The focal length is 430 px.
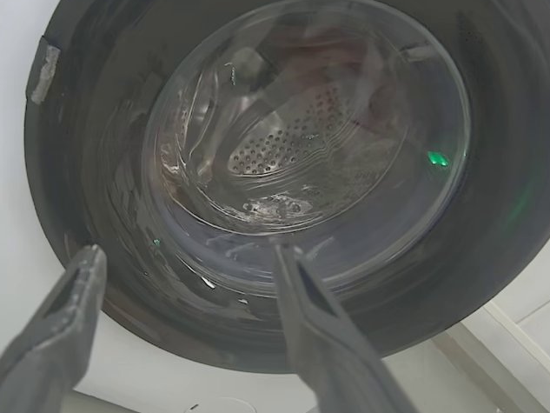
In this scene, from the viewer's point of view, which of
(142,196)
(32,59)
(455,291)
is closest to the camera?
(32,59)

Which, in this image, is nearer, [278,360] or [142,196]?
[142,196]

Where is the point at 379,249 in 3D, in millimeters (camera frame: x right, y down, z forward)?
(112, 49, 495)

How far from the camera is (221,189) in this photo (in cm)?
47.8

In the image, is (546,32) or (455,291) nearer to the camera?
(546,32)

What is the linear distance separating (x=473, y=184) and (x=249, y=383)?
0.39 metres

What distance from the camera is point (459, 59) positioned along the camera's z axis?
0.38m

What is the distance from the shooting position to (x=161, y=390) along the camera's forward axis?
23.54 inches

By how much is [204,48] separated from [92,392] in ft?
1.69

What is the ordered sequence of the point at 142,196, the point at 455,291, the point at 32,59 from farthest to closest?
1. the point at 455,291
2. the point at 142,196
3. the point at 32,59

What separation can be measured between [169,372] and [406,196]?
38.5cm

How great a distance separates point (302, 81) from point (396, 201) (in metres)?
0.17

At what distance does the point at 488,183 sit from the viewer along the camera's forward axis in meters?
0.44

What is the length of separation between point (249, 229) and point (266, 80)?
0.18 meters

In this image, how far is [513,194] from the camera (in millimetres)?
434

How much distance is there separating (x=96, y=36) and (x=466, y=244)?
1.310ft

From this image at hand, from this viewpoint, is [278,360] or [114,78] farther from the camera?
[278,360]

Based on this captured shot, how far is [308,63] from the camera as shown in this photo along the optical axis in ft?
1.34

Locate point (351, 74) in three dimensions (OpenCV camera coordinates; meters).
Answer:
(0.068, -0.122, 0.420)

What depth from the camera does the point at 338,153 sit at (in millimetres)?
483

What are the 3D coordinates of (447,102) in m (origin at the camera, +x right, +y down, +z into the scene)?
(0.149, -0.091, 0.409)

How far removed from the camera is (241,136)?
452 millimetres

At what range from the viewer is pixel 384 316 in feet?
1.65
